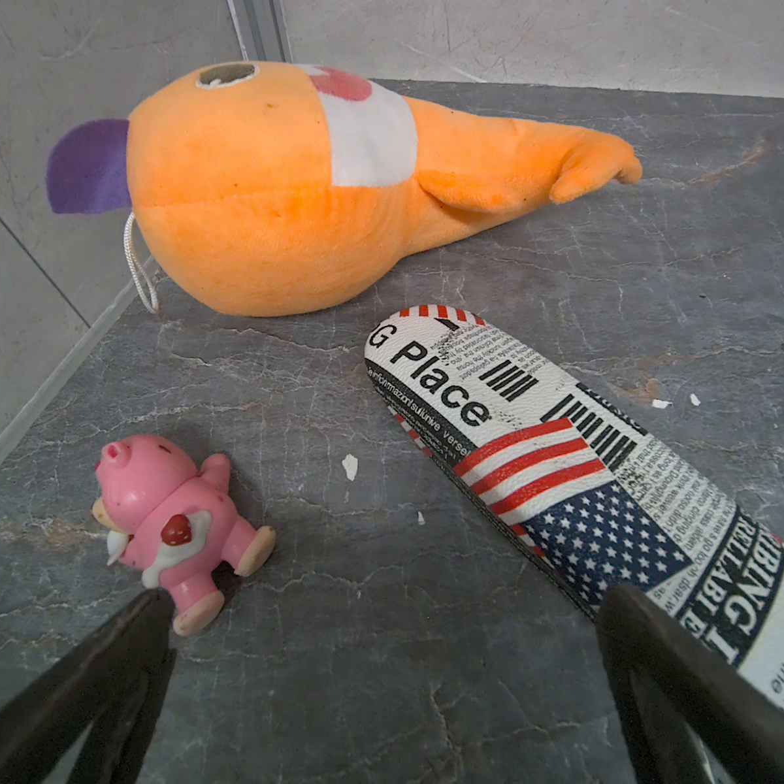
Which is nearer to the camera, would you say: the orange plush at (303, 204) or the printed shoe insole at (575, 473)?
Answer: the printed shoe insole
Sanity check: how long is the orange plush at (303, 204) really, in centimeters?
Answer: 20.1 cm
